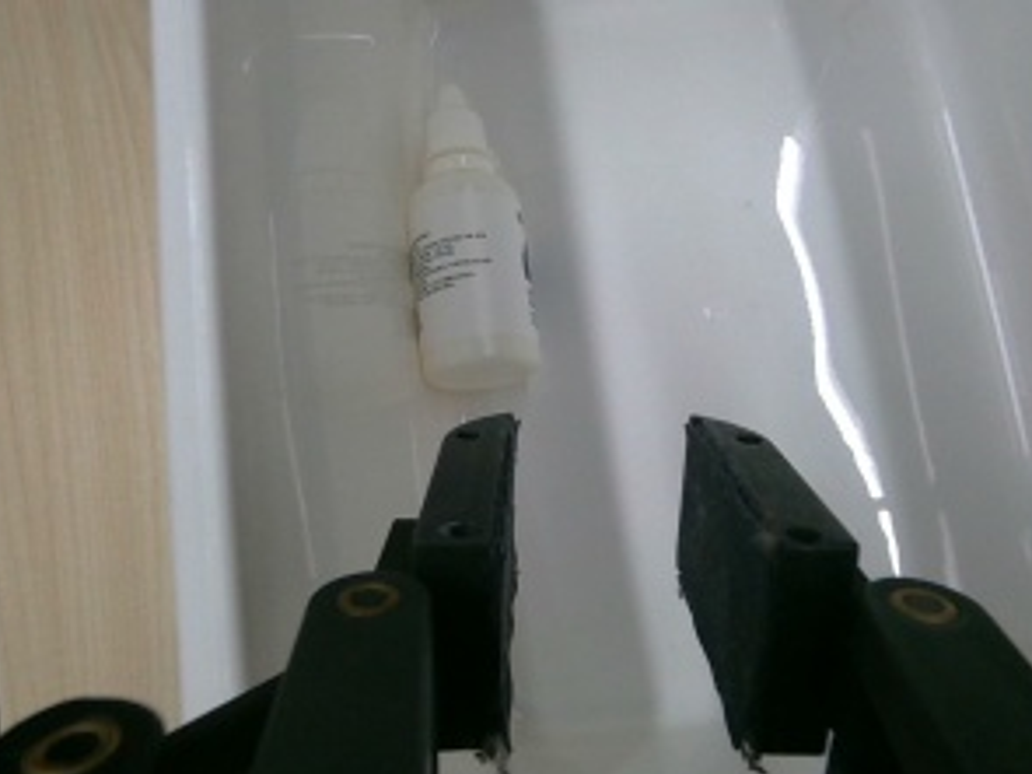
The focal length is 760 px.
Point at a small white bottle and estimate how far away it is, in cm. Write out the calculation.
Position in the image: (470, 264)
Opposite edges: (415, 243), (523, 231)
Size in the image = sqrt((523 - 415)**2 + (243 - 231)**2) = 109 px
Physical size ~ 2.9 cm
Distance from the camera = focal length * physical size / size in the image = 760 * 2.9 / 109 = 20.2 cm
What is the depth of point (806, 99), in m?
0.22
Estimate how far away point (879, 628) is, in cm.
6.4
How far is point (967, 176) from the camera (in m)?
0.21
